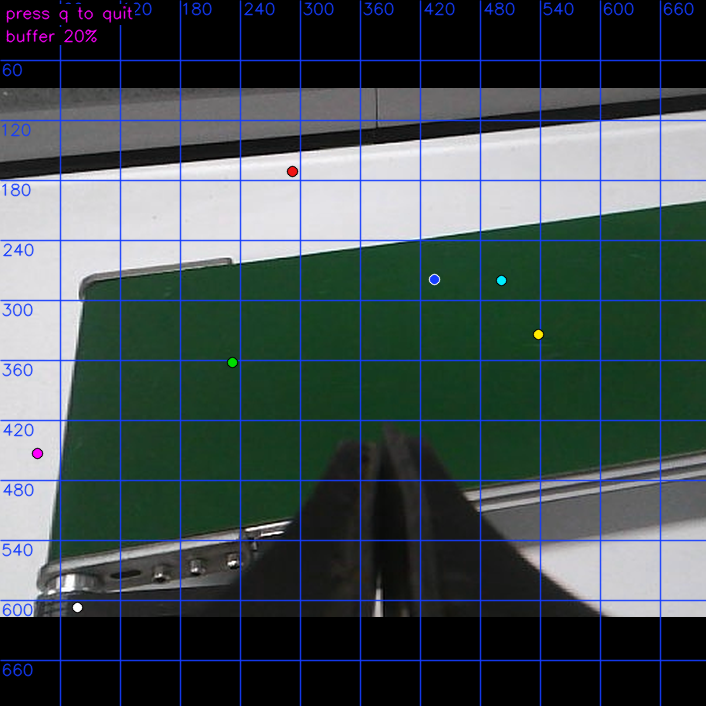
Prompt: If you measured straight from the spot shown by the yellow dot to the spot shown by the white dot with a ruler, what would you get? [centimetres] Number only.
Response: 23

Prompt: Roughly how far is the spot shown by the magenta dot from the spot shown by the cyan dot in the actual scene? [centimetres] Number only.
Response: 27

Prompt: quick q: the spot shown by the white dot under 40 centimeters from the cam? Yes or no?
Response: yes

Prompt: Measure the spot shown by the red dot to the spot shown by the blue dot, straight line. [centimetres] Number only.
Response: 21

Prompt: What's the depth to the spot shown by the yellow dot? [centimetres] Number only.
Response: 33

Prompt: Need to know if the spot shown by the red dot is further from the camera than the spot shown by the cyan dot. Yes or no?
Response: yes

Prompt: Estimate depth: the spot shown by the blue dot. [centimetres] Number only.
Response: 36

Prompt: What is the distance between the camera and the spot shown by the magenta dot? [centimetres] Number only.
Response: 38

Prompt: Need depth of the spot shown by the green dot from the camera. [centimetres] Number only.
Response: 33

